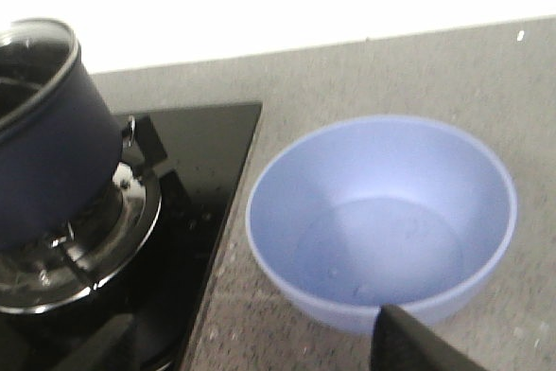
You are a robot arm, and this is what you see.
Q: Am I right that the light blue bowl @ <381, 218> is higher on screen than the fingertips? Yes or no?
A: yes
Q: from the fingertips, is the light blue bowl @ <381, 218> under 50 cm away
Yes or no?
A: yes
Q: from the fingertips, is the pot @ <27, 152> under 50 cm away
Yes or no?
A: yes
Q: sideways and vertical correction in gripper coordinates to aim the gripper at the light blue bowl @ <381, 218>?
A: right: 9.1 cm / down: 4.5 cm
